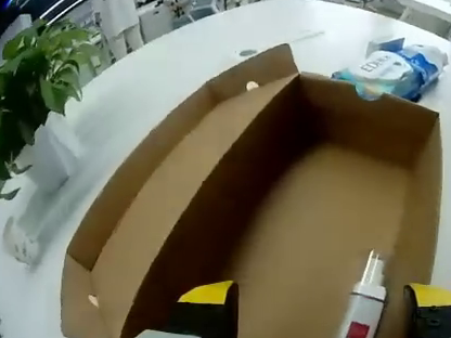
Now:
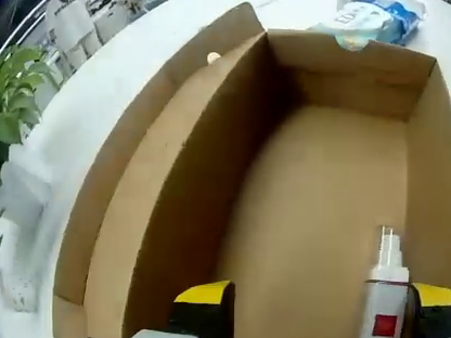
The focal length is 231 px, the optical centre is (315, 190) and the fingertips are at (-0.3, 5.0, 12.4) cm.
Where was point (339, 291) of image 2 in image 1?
[326, 299]
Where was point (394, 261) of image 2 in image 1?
[375, 281]
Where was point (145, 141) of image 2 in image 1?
[181, 146]
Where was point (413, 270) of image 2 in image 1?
[389, 290]
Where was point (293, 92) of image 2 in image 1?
[316, 128]
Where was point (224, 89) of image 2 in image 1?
[260, 118]
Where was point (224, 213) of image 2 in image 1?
[242, 224]
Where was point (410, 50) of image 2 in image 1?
[417, 104]
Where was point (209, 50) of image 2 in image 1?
[249, 79]
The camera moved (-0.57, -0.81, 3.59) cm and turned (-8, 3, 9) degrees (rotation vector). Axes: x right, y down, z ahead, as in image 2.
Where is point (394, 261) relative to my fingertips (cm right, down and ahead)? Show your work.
In image 1: (375, 281)
Lens distortion: small
With the camera's turn undone = (375, 281) rotated by (8, -3, -9) degrees = (370, 236)
Parallax in y = 236 − 261 = -25 px
Pixels from centre = 236 − 190 = 46 px
Depth = (focal length × move down − pixels from centre × move ahead) / parallax = (231 × (-0.81) − 46 × 3.59) / (-25) = (-187.11 − 165.14) / (-25) = -352.25 / (-25) = 14.1 cm
Right of the camera ≈ 5.2 cm
Down from the camera ≈ 4.7 cm
Offset = (right, down, depth) − fingertips = (5.2, 4.7, 14.1) − (-0.3, 5.0, 12.4) = (5.5, -0.3, 1.7) cm
Between the fingers? no
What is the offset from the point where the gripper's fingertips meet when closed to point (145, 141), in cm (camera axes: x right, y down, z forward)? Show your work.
In image 1: (181, 146)
Lens distortion: too large to triangulate
Depth by eye ≈ 18.7 cm
Right of the camera ≈ -17.6 cm
Down from the camera ≈ -5.1 cm
Offset = (right, down, depth) − fingertips = (-17.6, -5.1, 18.7) − (-0.3, 5.0, 12.4) = (-17.3, -10.1, 6.3) cm
Between the fingers? no
